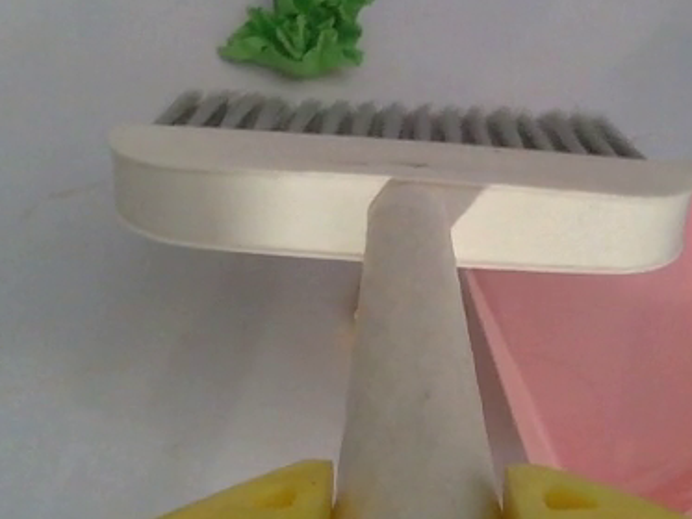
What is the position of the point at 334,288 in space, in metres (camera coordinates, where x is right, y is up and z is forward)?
(-0.004, -0.012, 0.324)

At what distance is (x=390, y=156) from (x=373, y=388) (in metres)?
0.088

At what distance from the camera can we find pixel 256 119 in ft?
0.713

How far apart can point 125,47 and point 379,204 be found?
8.20 inches

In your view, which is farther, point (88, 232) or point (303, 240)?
point (88, 232)

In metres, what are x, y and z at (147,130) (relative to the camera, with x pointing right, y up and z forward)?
(-0.052, 0.034, 0.196)

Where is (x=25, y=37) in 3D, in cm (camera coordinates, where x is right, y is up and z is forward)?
(-13.4, 9.3, 31.4)

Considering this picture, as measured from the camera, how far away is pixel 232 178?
0.180 m

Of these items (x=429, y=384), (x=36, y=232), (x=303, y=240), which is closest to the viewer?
(x=429, y=384)

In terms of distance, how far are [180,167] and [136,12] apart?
0.190 metres

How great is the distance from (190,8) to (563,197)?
241 mm

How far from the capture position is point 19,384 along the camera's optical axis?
26.6cm

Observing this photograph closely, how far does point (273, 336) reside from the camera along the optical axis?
1.002 feet

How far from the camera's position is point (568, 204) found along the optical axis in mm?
176

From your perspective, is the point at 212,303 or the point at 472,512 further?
the point at 212,303

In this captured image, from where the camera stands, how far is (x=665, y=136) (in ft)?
1.472

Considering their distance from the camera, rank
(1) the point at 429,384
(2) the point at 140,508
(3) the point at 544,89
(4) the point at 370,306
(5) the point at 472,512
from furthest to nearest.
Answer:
(3) the point at 544,89 → (2) the point at 140,508 → (4) the point at 370,306 → (1) the point at 429,384 → (5) the point at 472,512

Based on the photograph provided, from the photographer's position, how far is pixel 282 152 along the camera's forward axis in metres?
0.186

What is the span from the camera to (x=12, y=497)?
253 millimetres

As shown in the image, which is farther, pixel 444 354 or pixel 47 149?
pixel 47 149

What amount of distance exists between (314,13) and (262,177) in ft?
0.646

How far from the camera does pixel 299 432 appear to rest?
0.295 m

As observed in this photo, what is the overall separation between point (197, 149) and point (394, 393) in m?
0.104
